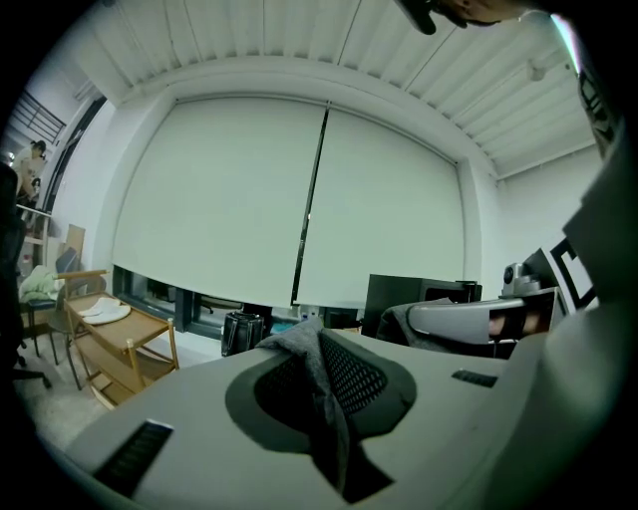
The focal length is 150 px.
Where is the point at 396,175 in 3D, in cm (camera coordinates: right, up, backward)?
(66.1, 69.3, -114.0)

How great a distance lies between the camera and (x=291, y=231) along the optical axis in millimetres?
941

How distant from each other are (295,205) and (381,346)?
3.203 feet

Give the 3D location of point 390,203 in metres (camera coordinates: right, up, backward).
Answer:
(0.559, 0.413, -1.104)

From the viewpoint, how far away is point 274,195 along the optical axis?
933 mm

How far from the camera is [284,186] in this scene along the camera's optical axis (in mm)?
948

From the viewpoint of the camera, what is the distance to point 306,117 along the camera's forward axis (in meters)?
1.014

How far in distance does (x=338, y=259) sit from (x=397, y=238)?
515mm

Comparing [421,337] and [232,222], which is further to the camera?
[232,222]

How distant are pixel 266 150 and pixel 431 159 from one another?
1.667 meters

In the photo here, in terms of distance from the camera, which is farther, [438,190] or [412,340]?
[438,190]

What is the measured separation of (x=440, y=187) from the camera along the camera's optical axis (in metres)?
1.257

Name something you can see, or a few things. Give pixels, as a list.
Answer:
- grey fabric strap (327, 393)

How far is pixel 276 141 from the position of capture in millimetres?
955

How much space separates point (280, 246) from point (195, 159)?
97.0 centimetres

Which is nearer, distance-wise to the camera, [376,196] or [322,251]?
[322,251]

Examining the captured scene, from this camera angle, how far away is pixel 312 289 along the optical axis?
0.950m

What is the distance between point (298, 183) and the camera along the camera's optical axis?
0.968 m
